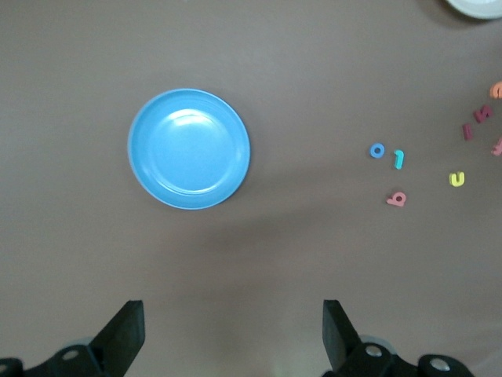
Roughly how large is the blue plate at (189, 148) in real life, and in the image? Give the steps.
Actual size ≈ 19.8 cm
Opposite edges: (128, 149), (249, 149)
Size in pixels = 249 - 128 = 121 px
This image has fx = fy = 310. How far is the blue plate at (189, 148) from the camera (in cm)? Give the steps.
Depth = focal length · actual size / size in pixels = 310 · 19.8 / 121 = 50.7 cm
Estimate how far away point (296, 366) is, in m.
0.628
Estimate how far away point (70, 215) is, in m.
0.540
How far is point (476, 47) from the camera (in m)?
0.498
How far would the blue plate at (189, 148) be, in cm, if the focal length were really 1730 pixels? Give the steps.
Depth = focal length · actual size / size in pixels = 1730 · 19.8 / 121 = 283.1 cm
